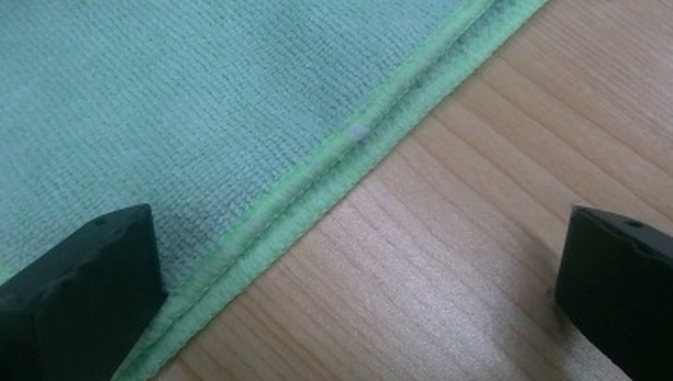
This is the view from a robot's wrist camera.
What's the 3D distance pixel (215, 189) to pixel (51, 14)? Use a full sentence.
Pixel (215, 189) and pixel (51, 14) are 8.2 cm apart.

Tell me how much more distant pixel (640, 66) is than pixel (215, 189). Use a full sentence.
Pixel (640, 66) sits deeper in the scene than pixel (215, 189), by 2.1 cm.

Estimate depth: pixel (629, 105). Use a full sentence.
The range from the camera to pixel (629, 105) is 11.8 cm.

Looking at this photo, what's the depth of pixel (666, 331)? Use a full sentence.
From where the picture was taken, pixel (666, 331) is about 6.3 cm away.

